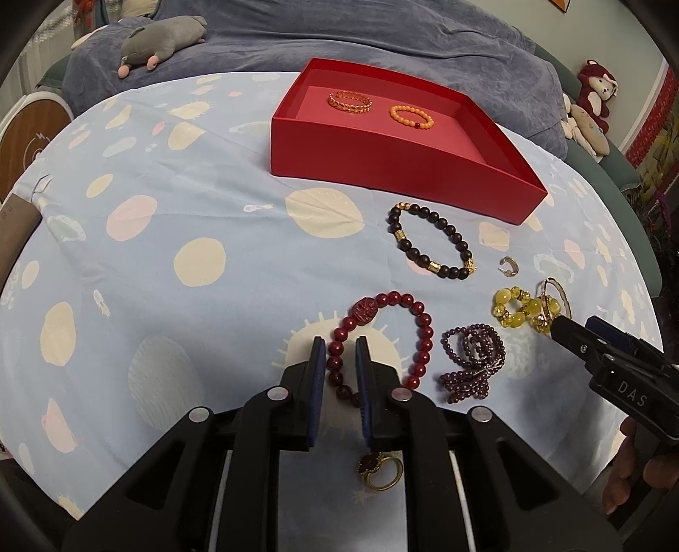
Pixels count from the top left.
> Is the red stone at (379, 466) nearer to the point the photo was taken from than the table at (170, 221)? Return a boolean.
true
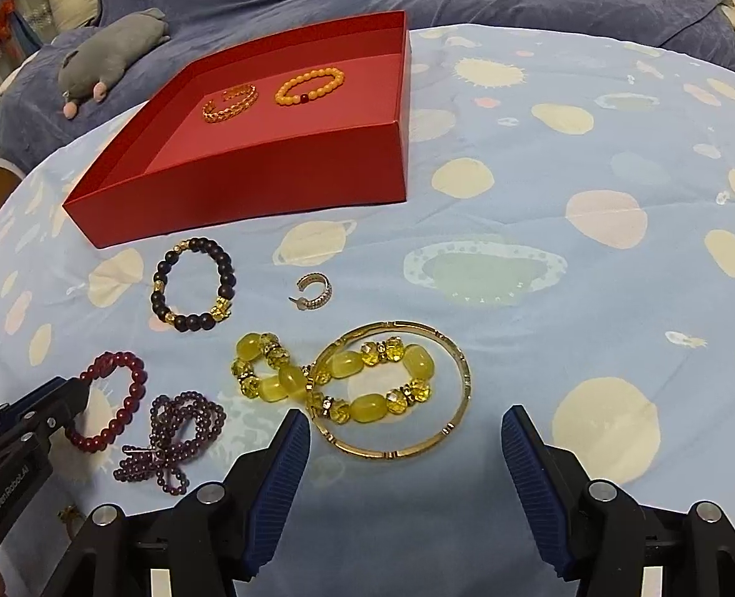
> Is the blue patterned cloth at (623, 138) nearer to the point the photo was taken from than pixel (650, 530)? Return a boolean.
false
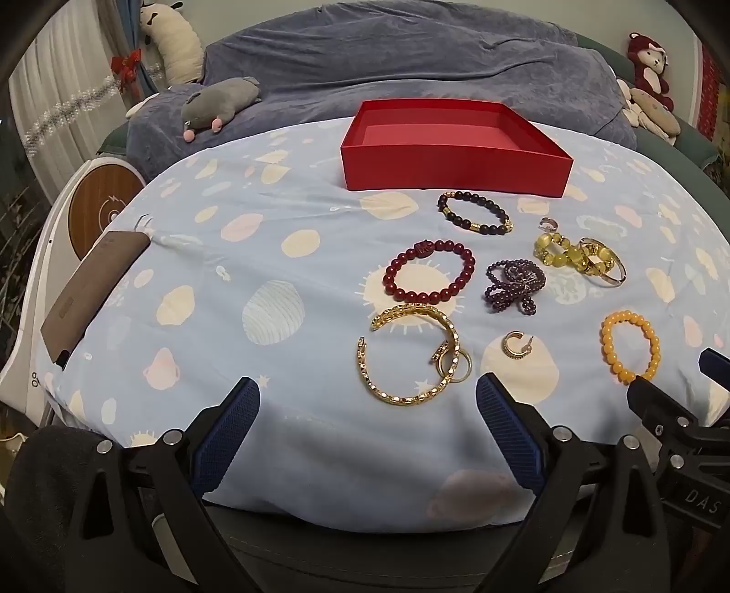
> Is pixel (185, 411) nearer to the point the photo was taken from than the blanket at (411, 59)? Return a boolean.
true
